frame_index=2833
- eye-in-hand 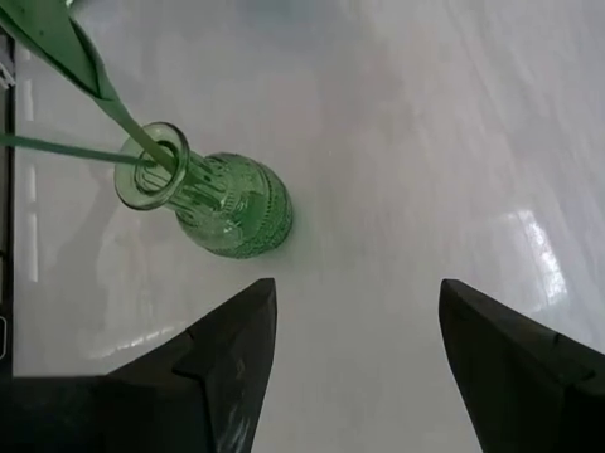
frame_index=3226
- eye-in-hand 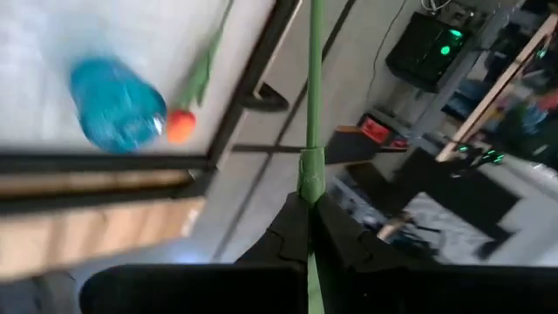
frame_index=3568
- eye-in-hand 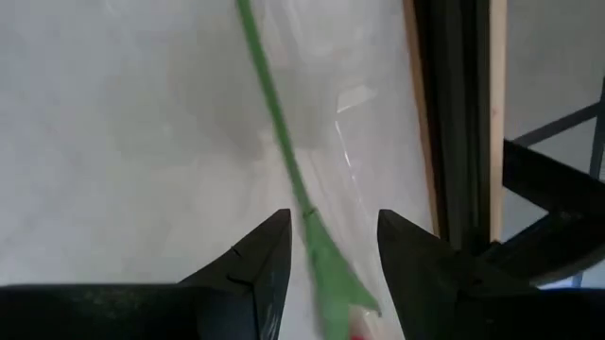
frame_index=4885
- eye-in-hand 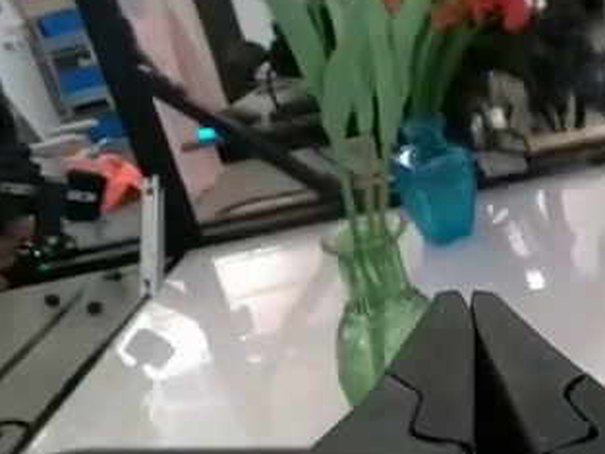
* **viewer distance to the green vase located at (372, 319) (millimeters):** 365
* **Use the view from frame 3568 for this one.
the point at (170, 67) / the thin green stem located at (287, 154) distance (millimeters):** 57
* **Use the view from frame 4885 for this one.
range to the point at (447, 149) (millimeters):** 618
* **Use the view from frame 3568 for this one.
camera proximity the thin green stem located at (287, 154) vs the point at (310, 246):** thin green stem located at (287, 154)
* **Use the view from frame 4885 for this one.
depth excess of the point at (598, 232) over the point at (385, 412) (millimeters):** 498
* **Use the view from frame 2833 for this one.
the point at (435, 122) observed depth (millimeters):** 305
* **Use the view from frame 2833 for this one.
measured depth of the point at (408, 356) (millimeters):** 274
